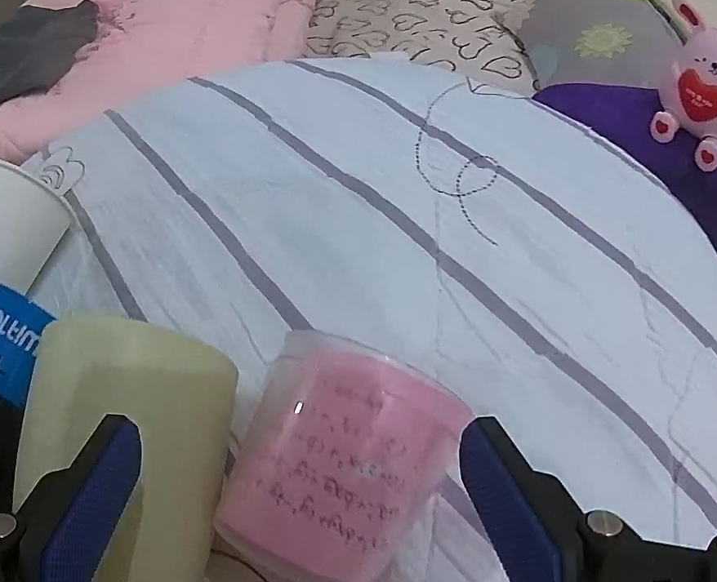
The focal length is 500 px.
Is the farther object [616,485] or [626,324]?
[626,324]

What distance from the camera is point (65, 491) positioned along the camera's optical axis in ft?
0.25

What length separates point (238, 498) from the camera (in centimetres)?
13.5

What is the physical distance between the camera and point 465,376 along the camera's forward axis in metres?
0.19

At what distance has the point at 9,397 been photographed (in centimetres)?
16.8

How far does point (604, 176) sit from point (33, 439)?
280 mm

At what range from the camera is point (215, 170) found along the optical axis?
28.2 centimetres

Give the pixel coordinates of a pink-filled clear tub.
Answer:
(349, 459)

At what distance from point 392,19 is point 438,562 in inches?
50.96

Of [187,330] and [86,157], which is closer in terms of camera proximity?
[187,330]

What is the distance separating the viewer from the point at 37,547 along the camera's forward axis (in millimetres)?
62

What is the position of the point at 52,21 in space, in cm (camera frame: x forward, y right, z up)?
(79.7, -61.8, 57.1)

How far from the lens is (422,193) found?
24.9 centimetres

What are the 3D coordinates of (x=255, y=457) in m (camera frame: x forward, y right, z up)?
(0.140, -0.029, -0.049)

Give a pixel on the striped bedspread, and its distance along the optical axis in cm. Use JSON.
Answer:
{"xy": [389, 223], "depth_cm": 24.1}

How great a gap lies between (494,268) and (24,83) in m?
0.90

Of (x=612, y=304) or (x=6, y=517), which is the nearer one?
(x=6, y=517)

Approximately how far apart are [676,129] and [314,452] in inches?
19.97

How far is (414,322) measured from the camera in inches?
8.27
